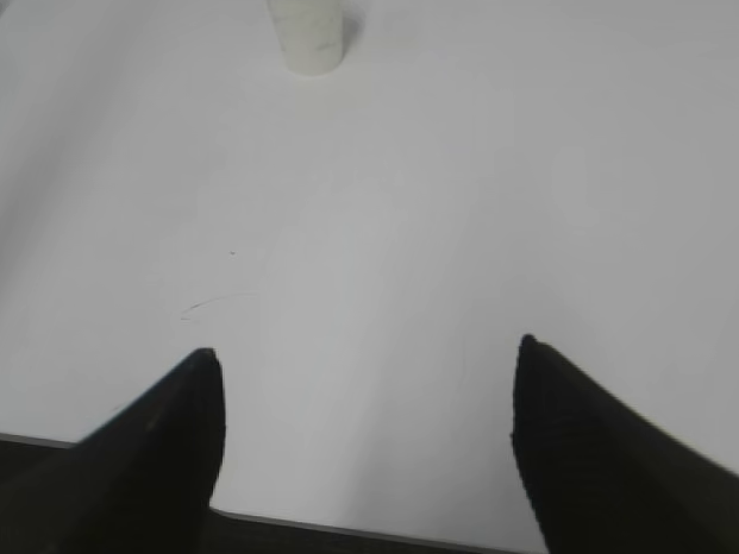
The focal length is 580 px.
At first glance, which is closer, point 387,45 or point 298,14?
point 298,14

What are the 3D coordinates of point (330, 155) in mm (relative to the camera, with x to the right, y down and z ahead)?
(-31, -97, 462)

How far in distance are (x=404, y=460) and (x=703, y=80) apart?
1.359 feet

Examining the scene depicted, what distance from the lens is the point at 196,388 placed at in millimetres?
104

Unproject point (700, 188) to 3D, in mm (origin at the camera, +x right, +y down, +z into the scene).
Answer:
(244, -66, 431)

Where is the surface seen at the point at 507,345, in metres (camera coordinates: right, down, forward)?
(0.087, 0.043, 0.368)

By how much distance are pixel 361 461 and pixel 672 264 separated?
9.70 inches

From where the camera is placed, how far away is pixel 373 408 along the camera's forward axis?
13.72 inches

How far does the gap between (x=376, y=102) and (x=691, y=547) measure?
1.524ft

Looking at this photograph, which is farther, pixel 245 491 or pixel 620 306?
pixel 620 306

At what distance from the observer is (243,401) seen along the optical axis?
0.354 meters

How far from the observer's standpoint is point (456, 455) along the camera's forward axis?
333 millimetres

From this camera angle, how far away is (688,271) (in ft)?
1.287

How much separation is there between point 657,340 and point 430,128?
0.233 metres

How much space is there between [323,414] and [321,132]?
238mm

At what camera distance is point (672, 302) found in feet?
1.248

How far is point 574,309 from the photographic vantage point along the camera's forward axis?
0.380m

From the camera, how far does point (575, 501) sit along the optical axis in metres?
0.093

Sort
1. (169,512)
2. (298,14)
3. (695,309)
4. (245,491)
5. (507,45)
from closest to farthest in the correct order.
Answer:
(169,512)
(245,491)
(695,309)
(298,14)
(507,45)

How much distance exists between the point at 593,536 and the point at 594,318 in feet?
1.015

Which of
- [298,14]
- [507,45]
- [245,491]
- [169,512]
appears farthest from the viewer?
[507,45]

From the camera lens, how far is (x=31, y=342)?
14.94 inches
